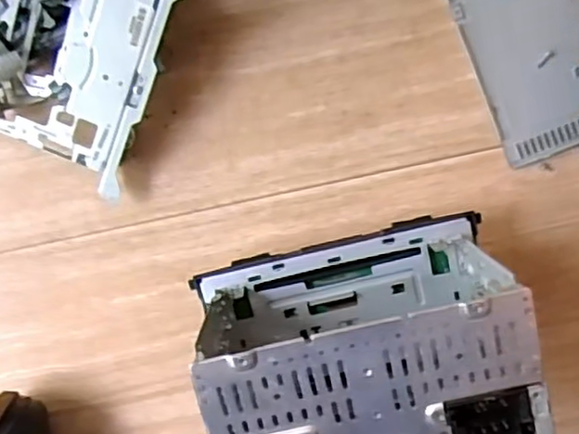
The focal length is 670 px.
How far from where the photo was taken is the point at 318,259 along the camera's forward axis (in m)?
0.489

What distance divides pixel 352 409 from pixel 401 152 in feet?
0.818

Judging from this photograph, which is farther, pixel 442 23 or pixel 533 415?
pixel 442 23

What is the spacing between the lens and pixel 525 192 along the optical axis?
0.527m

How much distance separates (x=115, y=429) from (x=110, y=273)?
0.441 ft

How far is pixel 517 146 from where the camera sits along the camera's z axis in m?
0.527

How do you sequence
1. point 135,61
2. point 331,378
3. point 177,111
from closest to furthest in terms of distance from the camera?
point 331,378, point 135,61, point 177,111

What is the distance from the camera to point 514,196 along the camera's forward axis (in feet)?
1.729

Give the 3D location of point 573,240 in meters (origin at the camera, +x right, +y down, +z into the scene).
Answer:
(0.221, 0.019, 0.524)

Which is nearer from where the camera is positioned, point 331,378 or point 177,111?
point 331,378

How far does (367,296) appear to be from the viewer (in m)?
0.491

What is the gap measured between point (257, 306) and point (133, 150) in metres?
0.160

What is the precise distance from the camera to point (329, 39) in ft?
1.747

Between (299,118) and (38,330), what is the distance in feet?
0.907

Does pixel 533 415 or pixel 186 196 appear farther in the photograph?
pixel 186 196

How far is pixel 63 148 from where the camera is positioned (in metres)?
0.510

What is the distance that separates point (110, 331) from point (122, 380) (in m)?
0.043

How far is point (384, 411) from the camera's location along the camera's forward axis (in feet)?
1.126

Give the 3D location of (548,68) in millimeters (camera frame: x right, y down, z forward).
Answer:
(197, -112, 523)

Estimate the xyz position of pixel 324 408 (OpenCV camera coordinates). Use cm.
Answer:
(1.8, 10.0, 34.2)

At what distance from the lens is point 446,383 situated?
0.340 metres

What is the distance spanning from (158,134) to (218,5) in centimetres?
11.2

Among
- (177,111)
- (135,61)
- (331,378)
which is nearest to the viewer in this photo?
(331,378)
